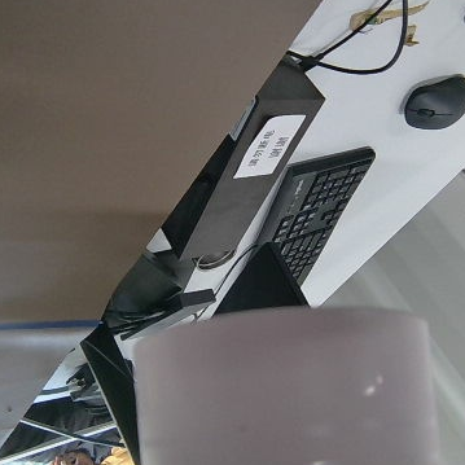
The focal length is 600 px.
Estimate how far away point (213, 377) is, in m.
0.122
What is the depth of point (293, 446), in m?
0.116
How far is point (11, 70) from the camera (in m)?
0.330
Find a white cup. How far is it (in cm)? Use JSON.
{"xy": [288, 420], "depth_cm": 11.6}
